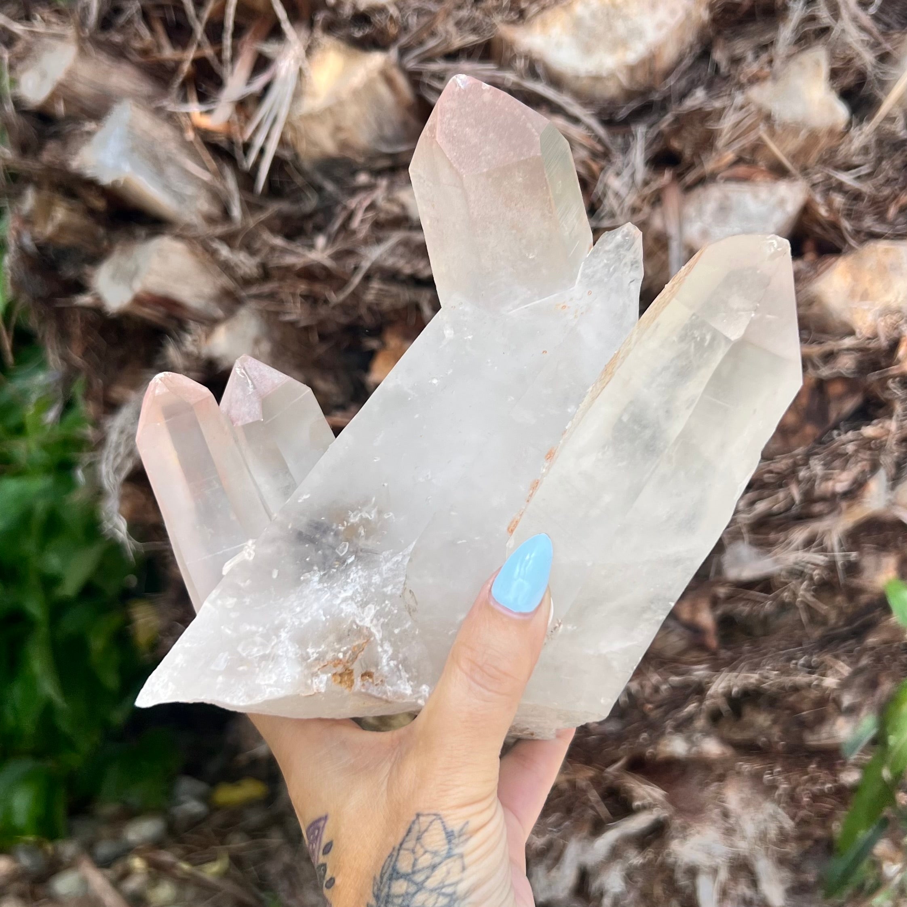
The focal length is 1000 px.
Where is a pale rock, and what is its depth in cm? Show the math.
Position in the image: (511, 449)
Endpoints: (288, 712), (746, 236)
Apparent size = √((746 - 288)² + (712 - 236)²) = 661 px
Physical size ≈ 18.0 cm
Distance from the camera = focal length · physical size / apparent size = 1000 · 18.0 / 661 = 27.2 cm
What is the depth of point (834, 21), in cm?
31.7
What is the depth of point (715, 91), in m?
0.319
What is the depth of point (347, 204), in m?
0.340
